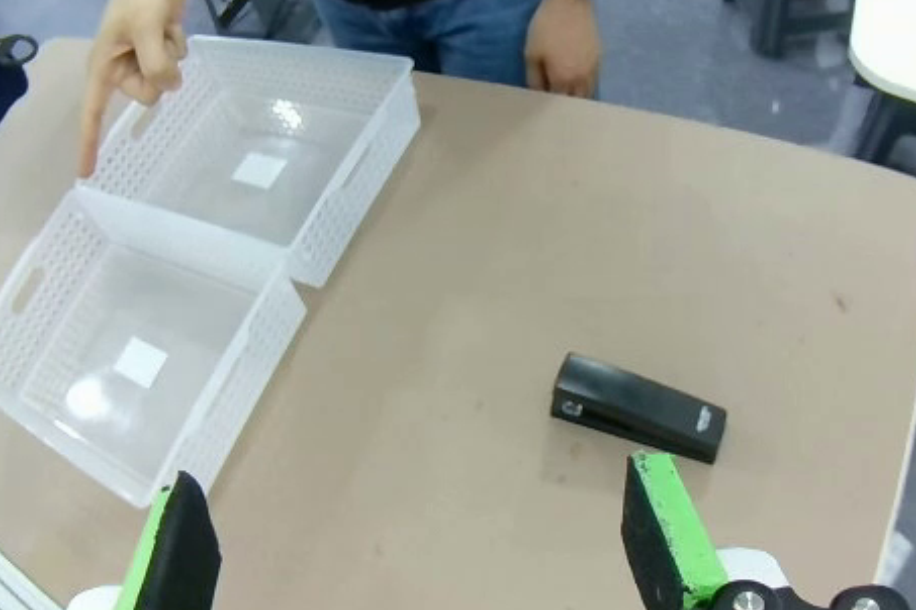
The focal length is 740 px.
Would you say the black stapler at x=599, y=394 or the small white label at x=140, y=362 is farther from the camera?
the small white label
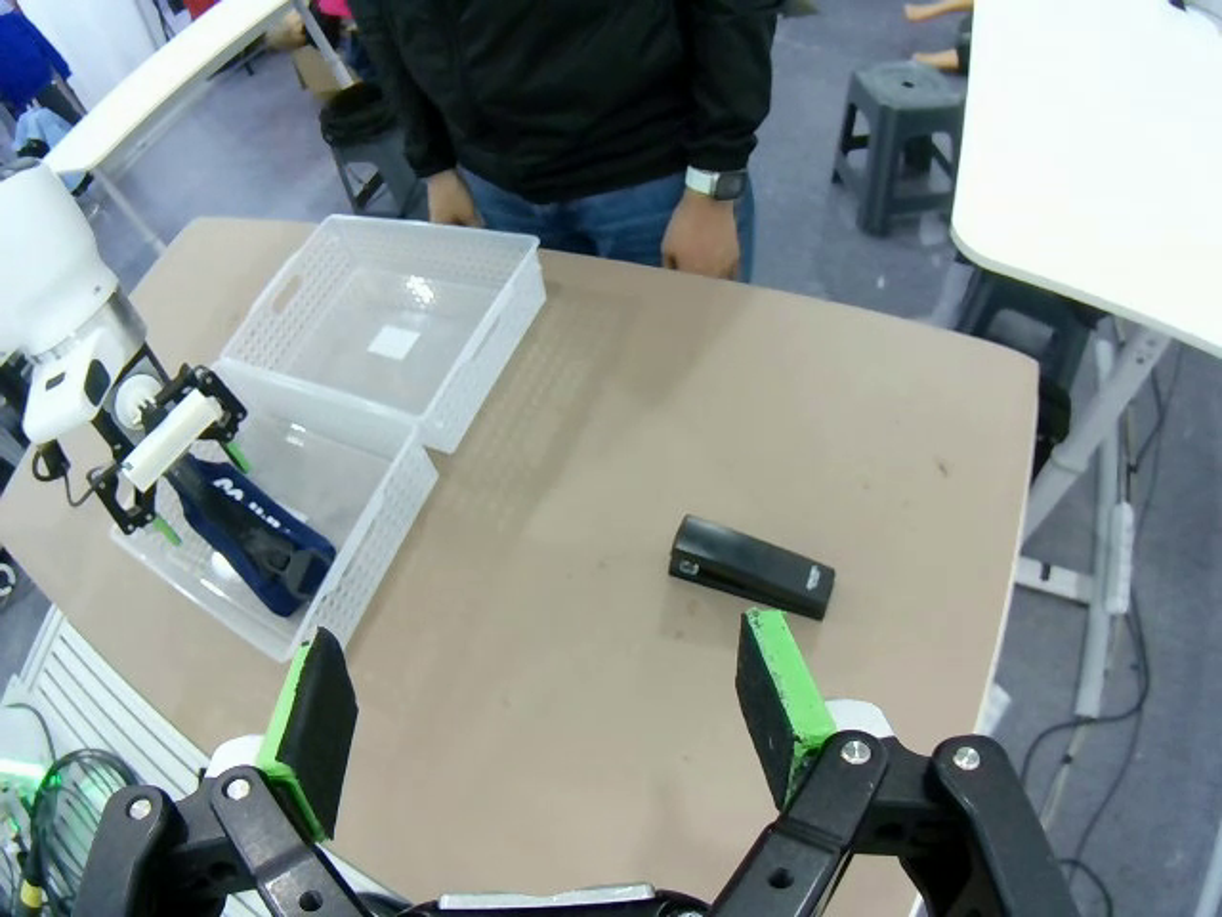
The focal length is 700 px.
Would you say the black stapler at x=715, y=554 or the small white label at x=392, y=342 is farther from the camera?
the small white label
